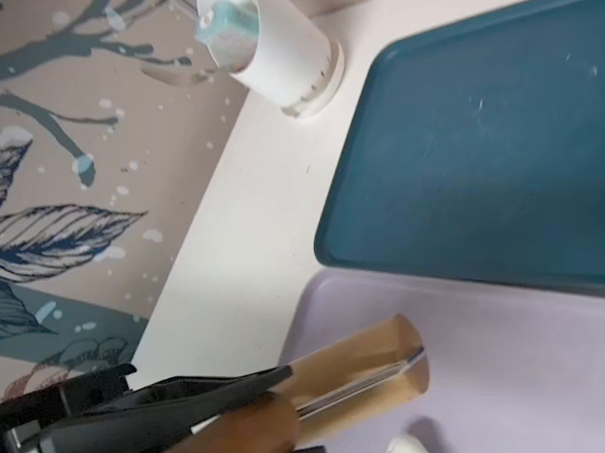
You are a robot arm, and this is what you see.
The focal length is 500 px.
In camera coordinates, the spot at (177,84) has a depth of 892 millimeters.
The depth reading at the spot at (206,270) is 738 millimeters.
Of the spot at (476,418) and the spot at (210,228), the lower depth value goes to the spot at (476,418).
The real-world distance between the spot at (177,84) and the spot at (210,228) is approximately 250 millimeters.
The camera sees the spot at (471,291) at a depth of 389 millimeters.
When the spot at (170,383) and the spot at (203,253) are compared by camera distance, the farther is the spot at (203,253).
